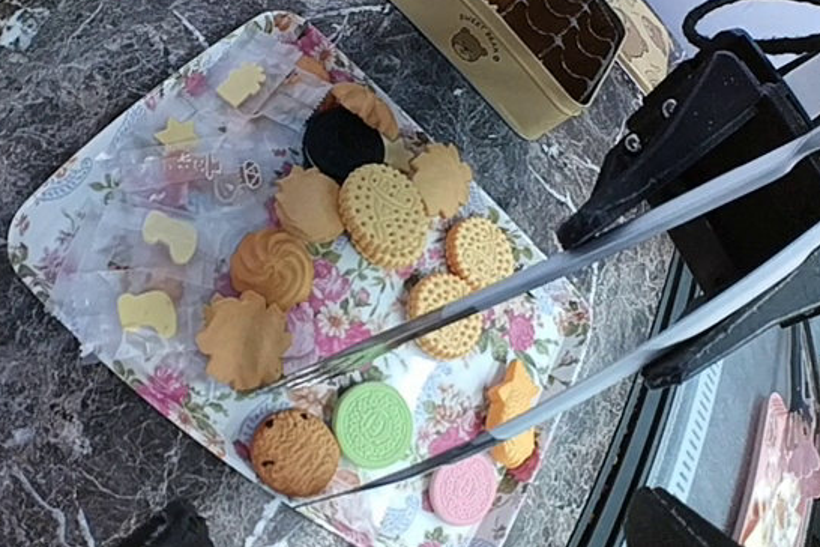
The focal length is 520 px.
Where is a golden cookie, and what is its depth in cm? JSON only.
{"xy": [380, 205], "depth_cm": 25.9}
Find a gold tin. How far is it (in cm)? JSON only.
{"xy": [467, 27], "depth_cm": 33.5}
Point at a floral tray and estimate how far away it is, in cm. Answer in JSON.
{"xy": [356, 299], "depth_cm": 26.6}
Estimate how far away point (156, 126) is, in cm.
22.6
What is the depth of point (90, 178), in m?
0.20
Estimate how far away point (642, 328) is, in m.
0.40
